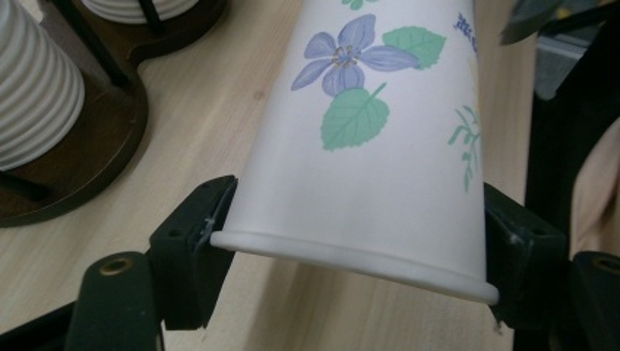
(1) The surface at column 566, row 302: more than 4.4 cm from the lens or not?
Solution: yes
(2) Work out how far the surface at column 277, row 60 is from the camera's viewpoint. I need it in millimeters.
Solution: 188 mm
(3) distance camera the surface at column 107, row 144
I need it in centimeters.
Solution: 14.6 cm
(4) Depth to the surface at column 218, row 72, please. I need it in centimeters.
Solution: 18.1 cm
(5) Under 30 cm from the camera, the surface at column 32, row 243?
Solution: yes
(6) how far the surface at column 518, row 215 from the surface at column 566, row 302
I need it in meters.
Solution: 0.018 m
